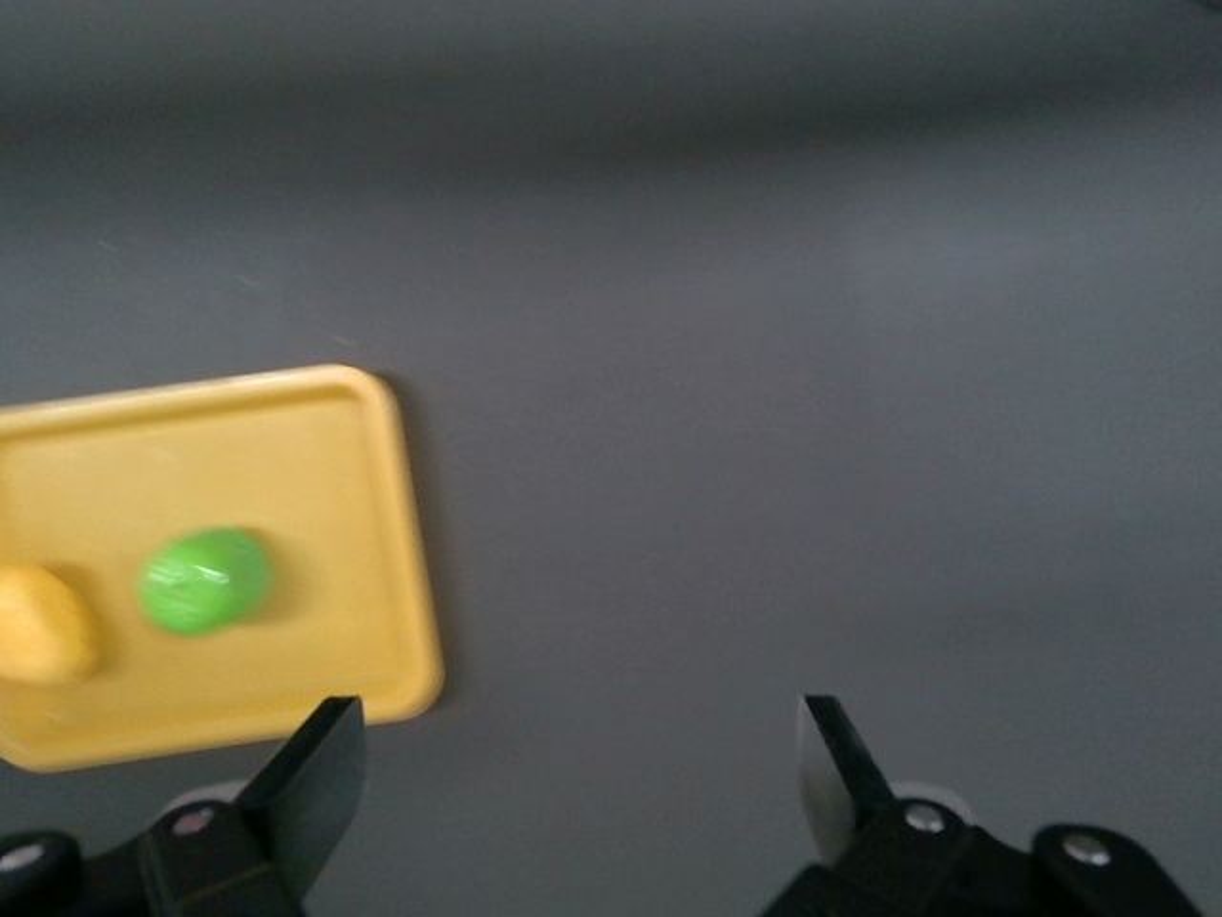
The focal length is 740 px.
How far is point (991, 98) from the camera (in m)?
0.550
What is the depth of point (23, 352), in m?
0.532
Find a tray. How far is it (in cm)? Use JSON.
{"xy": [249, 411], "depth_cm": 54.5}
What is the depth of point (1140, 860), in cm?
9.3
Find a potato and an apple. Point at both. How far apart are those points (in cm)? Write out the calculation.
Potato: pixel (39, 623), depth ≈ 52.3 cm
Apple: pixel (205, 579), depth ≈ 51.0 cm
Offset across the image ≈ 13.1 cm
Depth offset = 52.3 − 51.0 = 1.3 cm
Total distance = √(offset across the image² + depth offset²) = √(13.1² + 1.3²) = 13.2 cm
